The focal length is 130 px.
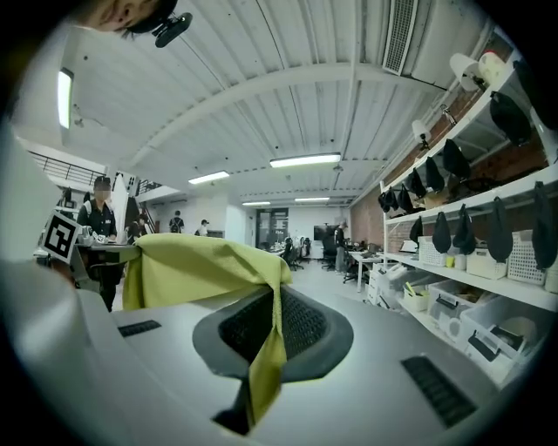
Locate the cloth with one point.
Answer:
[197,265]

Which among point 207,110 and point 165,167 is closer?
point 207,110

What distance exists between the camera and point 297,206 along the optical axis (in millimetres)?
5434

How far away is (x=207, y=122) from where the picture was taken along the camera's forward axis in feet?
5.28

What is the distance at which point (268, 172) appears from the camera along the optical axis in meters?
3.37

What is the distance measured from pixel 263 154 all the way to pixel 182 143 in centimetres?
164.1

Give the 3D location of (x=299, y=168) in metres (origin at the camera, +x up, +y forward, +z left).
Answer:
(1.271, 3.109, -0.519)

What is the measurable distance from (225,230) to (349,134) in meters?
4.55

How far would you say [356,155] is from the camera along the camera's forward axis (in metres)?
2.36

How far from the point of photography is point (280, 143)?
2209 millimetres

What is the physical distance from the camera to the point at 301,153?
2512 mm

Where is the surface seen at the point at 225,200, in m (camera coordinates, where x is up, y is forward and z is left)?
(0.731, 4.785, 2.013)

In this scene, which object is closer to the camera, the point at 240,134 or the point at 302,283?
the point at 240,134

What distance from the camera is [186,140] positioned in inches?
76.49

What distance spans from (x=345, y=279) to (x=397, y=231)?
1920 mm

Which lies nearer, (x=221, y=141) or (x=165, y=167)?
(x=221, y=141)

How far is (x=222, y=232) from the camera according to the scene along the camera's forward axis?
4.61 meters

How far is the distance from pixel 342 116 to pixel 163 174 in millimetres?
4610
